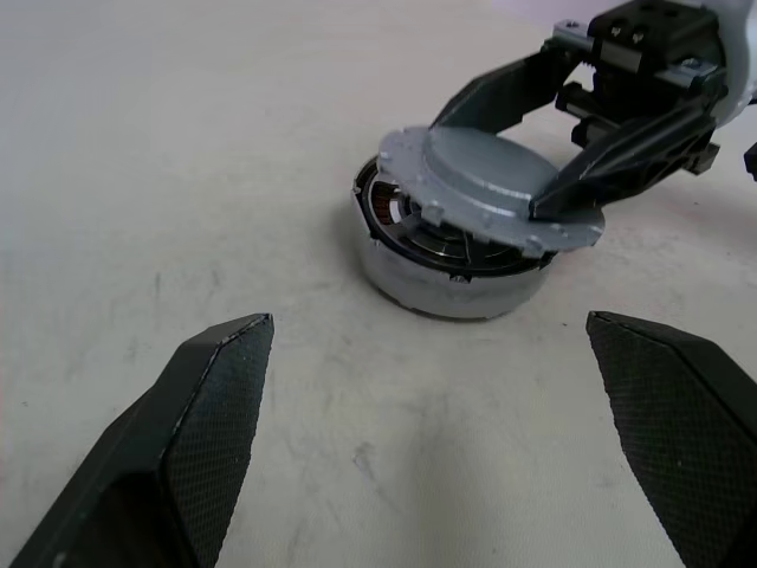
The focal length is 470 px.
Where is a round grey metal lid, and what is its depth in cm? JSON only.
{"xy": [474, 180], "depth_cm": 16.2}
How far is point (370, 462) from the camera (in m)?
0.15
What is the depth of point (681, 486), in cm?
7.0
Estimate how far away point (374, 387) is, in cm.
17.3
